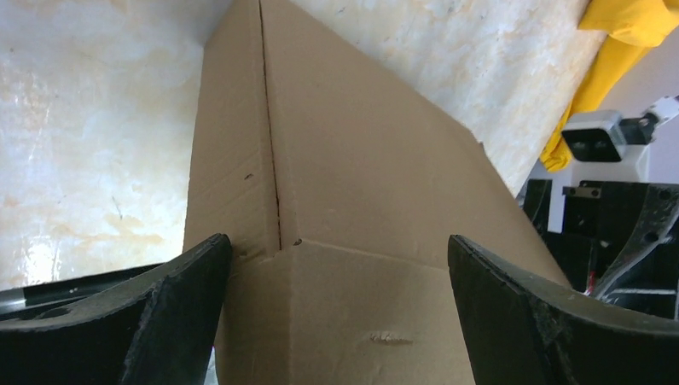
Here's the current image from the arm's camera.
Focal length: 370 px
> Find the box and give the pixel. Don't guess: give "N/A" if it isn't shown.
(356,187)
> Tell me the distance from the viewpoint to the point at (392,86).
Close to 0.31m.
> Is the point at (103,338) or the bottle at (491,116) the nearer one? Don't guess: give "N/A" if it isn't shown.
N/A
